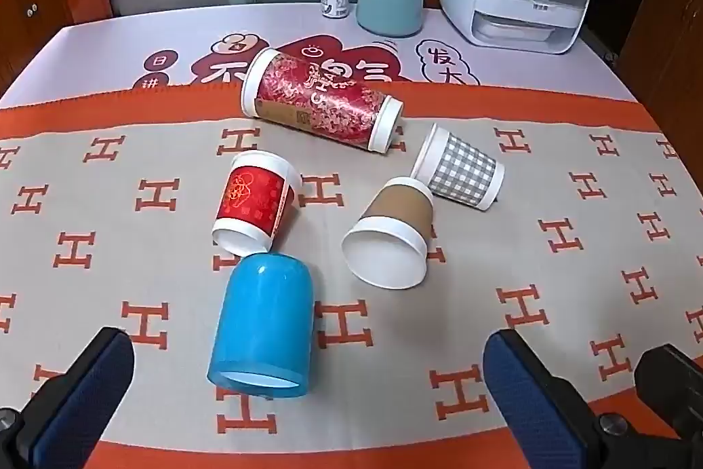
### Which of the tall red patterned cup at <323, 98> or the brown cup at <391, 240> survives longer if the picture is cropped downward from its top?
the brown cup

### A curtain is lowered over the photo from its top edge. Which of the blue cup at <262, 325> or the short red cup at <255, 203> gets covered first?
the short red cup

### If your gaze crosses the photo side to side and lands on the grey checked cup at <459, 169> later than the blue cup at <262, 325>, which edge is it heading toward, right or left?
right

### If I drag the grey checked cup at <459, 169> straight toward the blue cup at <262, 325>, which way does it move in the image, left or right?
left

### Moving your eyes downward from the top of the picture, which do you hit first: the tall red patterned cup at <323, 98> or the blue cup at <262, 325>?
the tall red patterned cup

